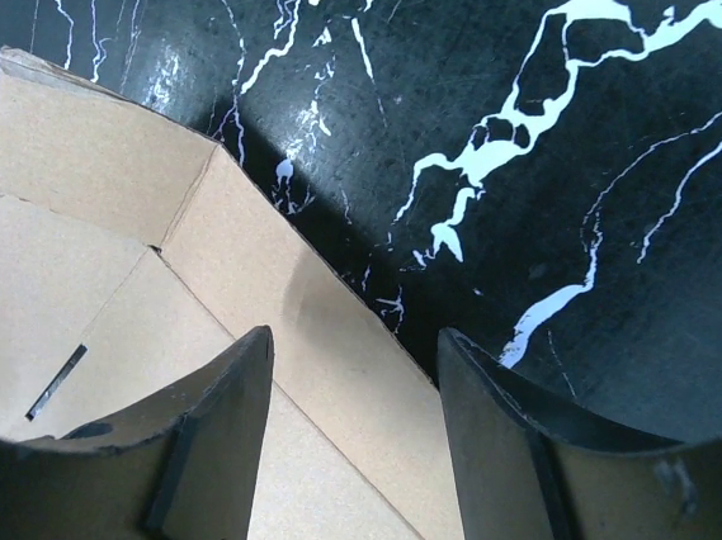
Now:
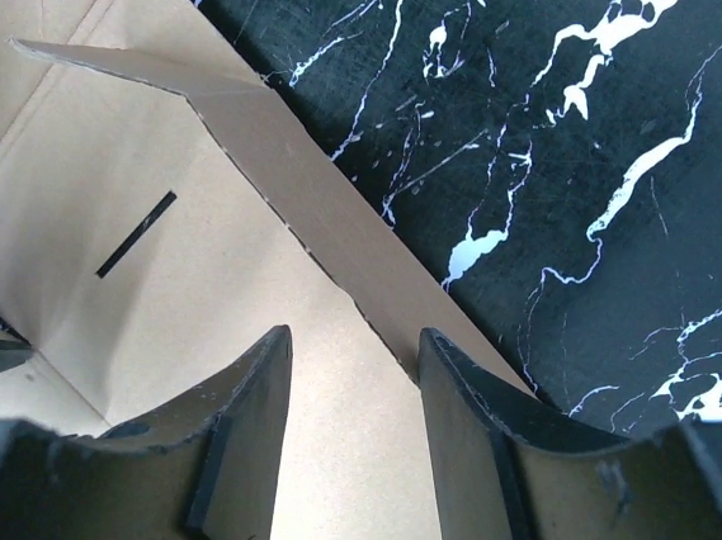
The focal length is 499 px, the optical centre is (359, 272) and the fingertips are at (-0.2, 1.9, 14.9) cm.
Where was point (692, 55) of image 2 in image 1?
[583, 186]
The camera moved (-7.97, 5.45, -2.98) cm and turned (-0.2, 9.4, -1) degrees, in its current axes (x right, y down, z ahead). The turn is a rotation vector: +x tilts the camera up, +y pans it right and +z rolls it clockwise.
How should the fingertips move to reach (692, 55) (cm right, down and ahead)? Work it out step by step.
In image 1: (583, 186)
Lens distortion: small
Without the rotation = (583, 186) rotated by (0.2, -9.4, 1) degrees = (492, 192)
Parallax in x = 492 - 692 = -200 px
Pixels from centre = 492 - 359 = 133 px
Depth = (focal length · move right - pixels from centre · move ahead) / parallax = (499 · (-7.97) - 133 · (-2.98)) / (-200) = (-3977.03 - (-396.34)) / (-200) = -3580.69 / (-200) = 17.9 cm
Right of the camera ≈ 12.1 cm
Down from the camera ≈ -7.9 cm
From the fingertips = (right, down, depth) - fingertips = (12.1, -7.9, 17.9) - (-0.2, 1.9, 14.9) = (12.3, -9.8, 3.0) cm
Between the fingers? no
